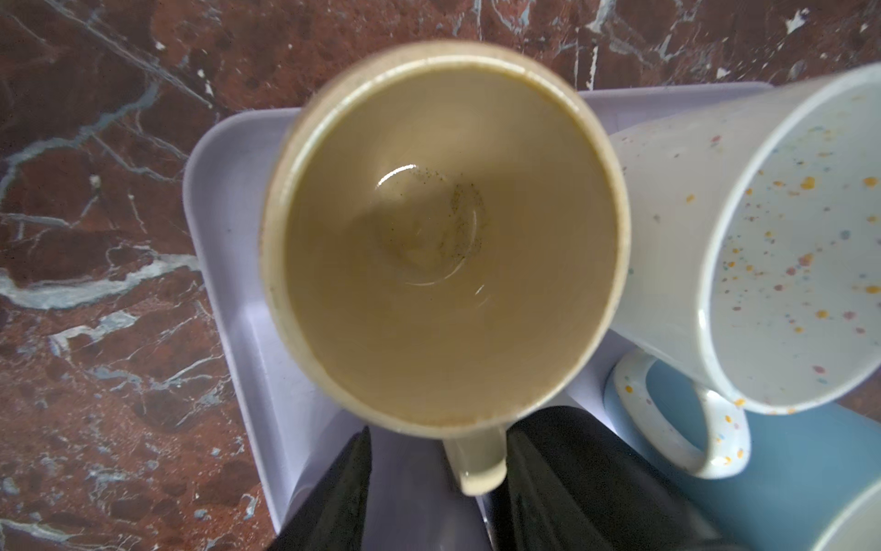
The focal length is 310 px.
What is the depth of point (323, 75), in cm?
13.6
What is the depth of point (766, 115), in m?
0.07
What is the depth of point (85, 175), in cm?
12.8
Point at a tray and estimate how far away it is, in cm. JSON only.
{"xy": [289, 412], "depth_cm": 16.3}
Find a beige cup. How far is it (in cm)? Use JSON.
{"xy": [445, 242], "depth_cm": 14.3}
